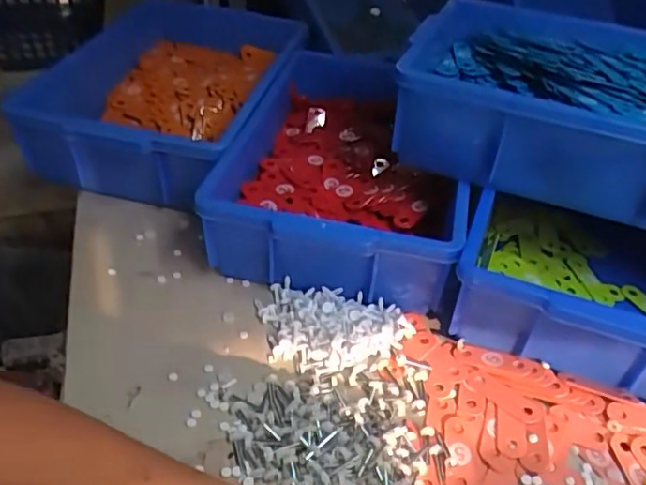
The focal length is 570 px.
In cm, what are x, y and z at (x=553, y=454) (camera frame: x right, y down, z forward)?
(18.3, 16.9, 43.2)

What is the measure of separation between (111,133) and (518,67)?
16.97 inches

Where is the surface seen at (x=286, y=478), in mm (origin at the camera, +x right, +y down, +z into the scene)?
(-27, 174, 407)

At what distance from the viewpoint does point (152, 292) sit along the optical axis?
55.6 centimetres

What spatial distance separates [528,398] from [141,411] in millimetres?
321

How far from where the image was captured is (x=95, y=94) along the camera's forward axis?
0.761 m

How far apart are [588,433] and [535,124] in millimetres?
261

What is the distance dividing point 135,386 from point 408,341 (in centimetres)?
24.0

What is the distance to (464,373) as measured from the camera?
1.615 feet

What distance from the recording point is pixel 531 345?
0.490 meters

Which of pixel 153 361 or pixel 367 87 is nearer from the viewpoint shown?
pixel 153 361

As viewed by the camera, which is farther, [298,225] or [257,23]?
[257,23]

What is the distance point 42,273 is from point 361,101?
62.6cm

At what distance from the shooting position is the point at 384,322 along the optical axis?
1.697ft

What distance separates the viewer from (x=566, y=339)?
467 mm

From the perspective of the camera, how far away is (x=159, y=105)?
0.748 m

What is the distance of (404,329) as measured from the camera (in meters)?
0.524

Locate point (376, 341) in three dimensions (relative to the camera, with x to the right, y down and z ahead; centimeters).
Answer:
(4.9, 9.1, 50.7)

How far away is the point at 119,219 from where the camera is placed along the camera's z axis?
625 mm

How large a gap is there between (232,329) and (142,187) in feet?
0.653

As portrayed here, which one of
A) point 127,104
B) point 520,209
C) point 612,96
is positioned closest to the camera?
point 612,96

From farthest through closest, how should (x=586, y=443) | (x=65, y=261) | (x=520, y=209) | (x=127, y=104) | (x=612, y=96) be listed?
(x=65, y=261), (x=127, y=104), (x=520, y=209), (x=612, y=96), (x=586, y=443)

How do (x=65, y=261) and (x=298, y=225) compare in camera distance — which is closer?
(x=298, y=225)
